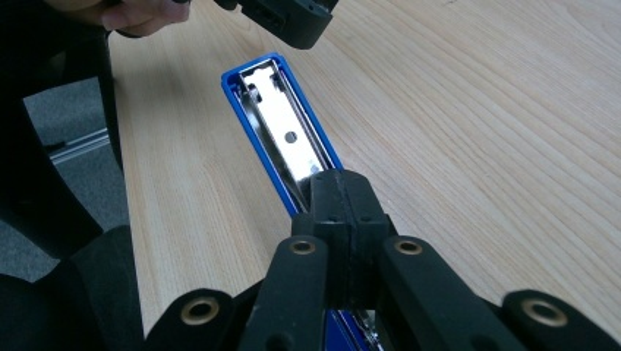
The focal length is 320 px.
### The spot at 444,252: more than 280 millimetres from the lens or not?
No.

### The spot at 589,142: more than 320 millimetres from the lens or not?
No.

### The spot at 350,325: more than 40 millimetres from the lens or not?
Yes.

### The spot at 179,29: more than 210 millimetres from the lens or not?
Yes.

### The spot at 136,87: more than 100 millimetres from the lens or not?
Yes.

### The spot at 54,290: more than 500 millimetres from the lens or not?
No.

